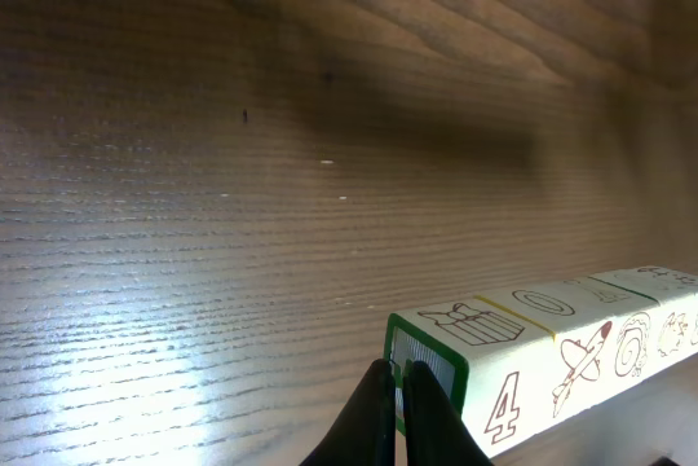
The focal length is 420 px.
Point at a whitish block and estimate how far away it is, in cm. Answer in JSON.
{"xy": [534, 350], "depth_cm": 10.7}
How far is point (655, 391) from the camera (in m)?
0.437
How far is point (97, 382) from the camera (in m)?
0.152
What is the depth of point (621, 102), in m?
0.292
